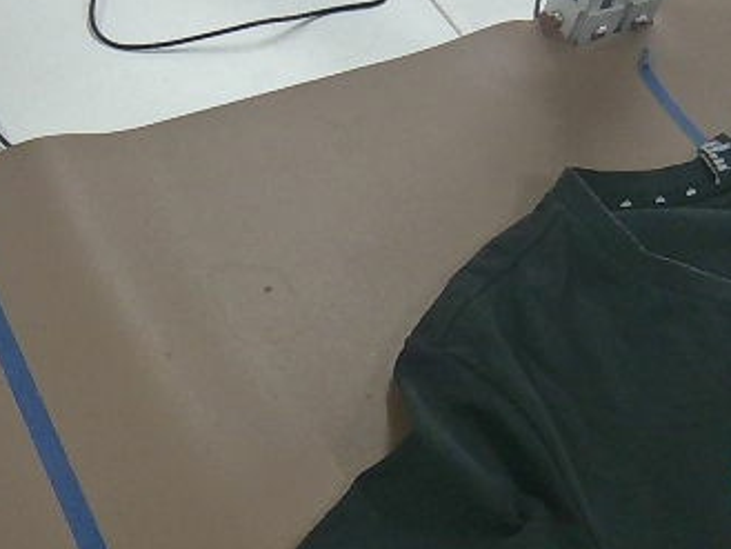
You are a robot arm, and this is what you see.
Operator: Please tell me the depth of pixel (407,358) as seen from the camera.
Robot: approx. 46.4 centimeters
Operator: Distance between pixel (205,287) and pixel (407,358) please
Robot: approx. 9.9 centimeters
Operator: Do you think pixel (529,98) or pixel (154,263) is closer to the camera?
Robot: pixel (154,263)
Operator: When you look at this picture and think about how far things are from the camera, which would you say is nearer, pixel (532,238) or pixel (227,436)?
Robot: pixel (227,436)
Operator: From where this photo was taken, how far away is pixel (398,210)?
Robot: approx. 52.8 centimeters
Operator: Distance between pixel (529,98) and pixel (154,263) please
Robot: approx. 24.3 centimeters
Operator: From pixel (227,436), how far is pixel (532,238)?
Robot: approx. 18.7 centimeters
